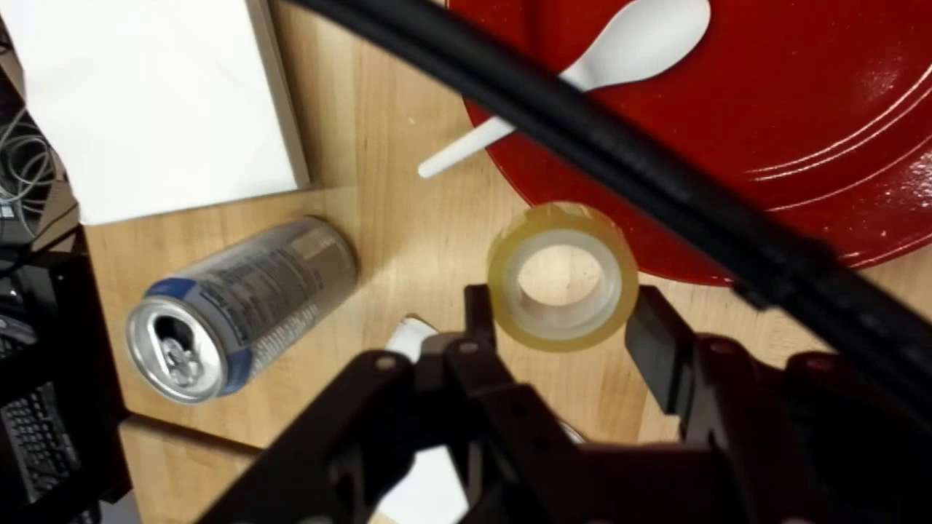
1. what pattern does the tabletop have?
light wood grain
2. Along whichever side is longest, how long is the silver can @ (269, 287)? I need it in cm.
Probably 13.2cm.
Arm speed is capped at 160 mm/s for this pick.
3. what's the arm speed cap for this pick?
160 mm/s
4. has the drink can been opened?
Yes, the can's top is open.
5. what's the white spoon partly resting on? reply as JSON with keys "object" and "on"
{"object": "white spoon", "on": "red plate"}
